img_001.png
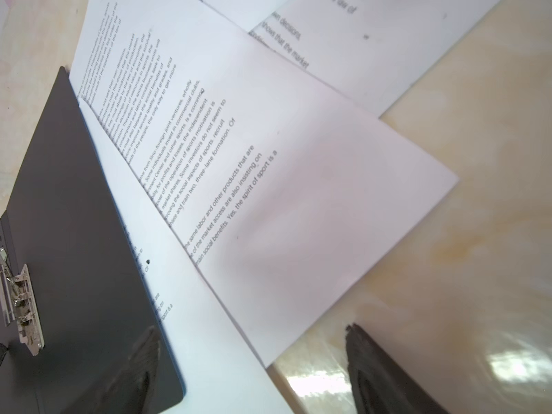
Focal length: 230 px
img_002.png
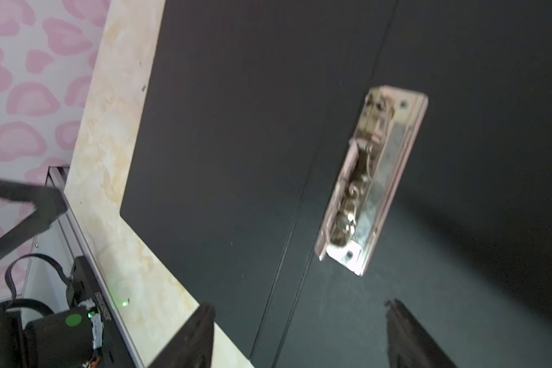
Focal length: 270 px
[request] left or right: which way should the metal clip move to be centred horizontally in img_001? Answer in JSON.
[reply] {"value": "right"}
